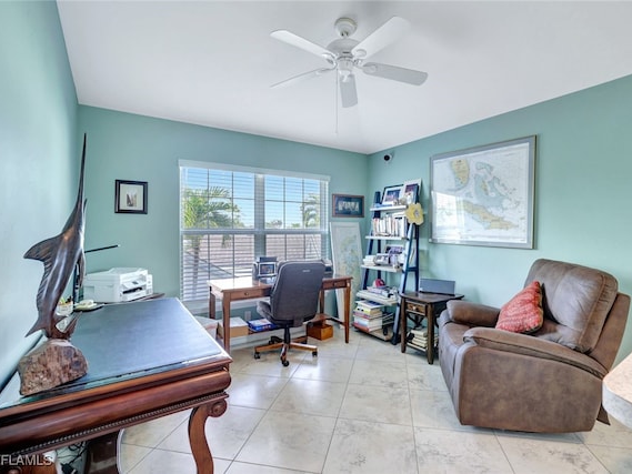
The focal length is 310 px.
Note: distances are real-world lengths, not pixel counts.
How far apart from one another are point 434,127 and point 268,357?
9.82 feet

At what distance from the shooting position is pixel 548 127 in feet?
8.19

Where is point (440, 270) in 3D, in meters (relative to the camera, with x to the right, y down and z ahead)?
(1.43, 0.38, 3.43)

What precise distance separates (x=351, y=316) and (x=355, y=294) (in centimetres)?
30

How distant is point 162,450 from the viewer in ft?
6.07

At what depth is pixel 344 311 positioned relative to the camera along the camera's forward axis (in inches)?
138

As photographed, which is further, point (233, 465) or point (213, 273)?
point (213, 273)

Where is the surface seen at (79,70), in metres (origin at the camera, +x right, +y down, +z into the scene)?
(-1.73, -1.22, 2.34)

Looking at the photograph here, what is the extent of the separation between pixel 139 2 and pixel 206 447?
2210 mm

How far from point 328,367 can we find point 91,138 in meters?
2.99

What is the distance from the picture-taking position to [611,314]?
1740mm

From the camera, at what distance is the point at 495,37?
1840mm

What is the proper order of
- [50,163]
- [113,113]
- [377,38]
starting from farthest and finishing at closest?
[113,113], [50,163], [377,38]

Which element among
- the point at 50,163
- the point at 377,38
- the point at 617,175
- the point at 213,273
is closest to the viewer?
the point at 377,38

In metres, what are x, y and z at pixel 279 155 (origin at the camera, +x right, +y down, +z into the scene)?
(-0.44, -0.99, 3.80)

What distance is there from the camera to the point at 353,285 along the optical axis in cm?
418

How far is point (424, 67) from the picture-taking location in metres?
2.20

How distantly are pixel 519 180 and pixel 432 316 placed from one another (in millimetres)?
1480

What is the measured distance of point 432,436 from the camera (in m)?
1.88

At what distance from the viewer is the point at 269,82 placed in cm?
250

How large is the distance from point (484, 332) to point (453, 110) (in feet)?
6.79

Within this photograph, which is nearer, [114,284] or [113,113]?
[114,284]

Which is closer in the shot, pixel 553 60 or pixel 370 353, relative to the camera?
pixel 553 60
